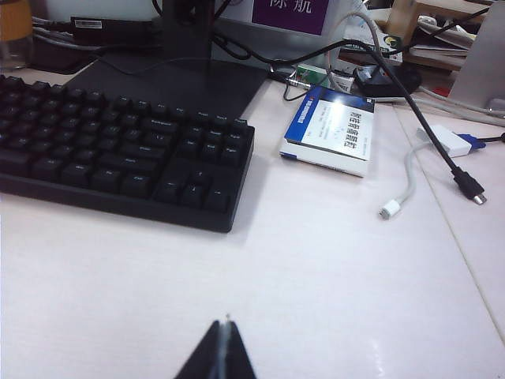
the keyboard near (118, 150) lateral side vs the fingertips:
Left.
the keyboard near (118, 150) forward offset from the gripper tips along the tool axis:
22.5cm.
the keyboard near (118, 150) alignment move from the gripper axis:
Left by 11.5cm, down by 4.2cm.
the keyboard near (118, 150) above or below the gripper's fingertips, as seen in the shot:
Above.
